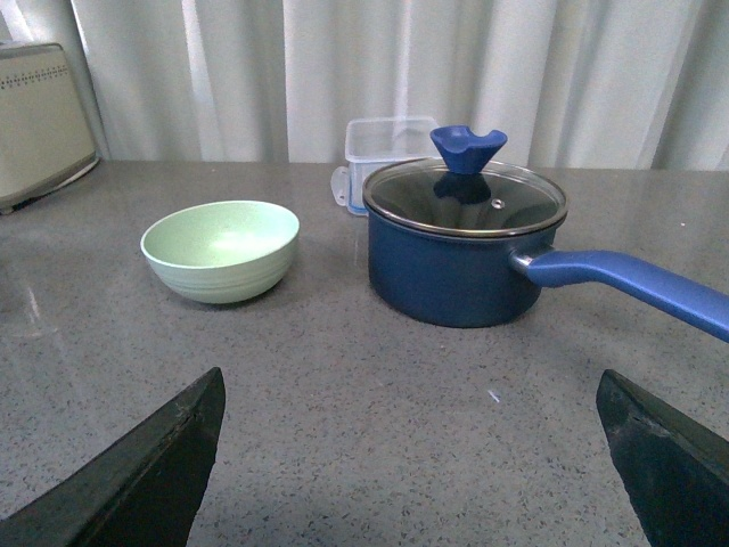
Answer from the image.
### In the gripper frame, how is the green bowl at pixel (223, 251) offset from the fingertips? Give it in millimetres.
left: 151, down: 134, forward: 331

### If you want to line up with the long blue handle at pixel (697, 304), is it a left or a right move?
right

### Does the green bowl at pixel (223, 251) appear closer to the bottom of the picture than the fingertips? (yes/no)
No.

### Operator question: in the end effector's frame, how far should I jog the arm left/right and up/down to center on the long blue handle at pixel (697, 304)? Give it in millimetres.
right: 166, down: 60

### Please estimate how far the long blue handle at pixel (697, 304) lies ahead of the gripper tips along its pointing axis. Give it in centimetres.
12

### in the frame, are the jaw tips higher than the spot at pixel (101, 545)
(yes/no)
Yes.

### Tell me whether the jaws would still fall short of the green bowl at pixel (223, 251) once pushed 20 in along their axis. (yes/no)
No.

